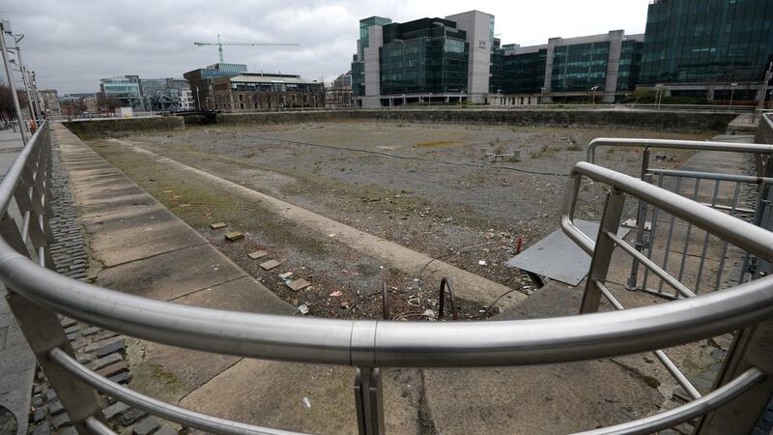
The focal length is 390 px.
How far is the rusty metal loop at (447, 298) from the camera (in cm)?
352.1
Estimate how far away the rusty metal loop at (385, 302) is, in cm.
341.0
